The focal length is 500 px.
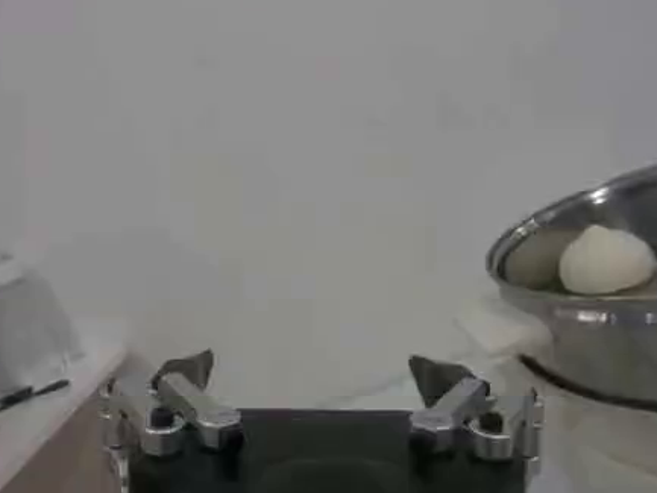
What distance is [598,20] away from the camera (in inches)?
25.46

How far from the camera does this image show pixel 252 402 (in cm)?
79.7

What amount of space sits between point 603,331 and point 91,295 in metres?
0.700

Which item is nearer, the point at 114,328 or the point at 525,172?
the point at 525,172

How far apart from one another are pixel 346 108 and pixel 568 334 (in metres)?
0.447

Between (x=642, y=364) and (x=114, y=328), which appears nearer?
(x=642, y=364)

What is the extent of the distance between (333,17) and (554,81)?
0.982 feet

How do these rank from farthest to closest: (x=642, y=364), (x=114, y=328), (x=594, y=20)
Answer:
(x=114, y=328) → (x=594, y=20) → (x=642, y=364)

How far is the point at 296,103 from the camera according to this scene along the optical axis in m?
0.684

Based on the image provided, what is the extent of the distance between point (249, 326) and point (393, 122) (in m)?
0.369

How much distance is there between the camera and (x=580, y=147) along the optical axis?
687mm

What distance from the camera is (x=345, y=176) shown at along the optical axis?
70.8 centimetres

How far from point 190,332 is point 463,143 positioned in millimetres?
491

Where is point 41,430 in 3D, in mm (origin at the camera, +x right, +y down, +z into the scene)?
(-334, 214, 557)

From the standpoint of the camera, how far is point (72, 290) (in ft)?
2.490

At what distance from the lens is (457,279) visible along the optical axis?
0.740 metres

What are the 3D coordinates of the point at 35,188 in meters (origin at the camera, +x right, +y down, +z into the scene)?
(-0.445, -0.088, 0.722)

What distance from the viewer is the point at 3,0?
658 mm

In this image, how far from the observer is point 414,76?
26.45 inches

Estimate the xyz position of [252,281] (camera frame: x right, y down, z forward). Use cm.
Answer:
(-11.5, 5.2, 74.9)

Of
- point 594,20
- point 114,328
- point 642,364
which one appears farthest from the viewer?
point 114,328

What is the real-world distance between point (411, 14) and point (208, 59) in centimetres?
27.7

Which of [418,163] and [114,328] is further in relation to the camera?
[114,328]
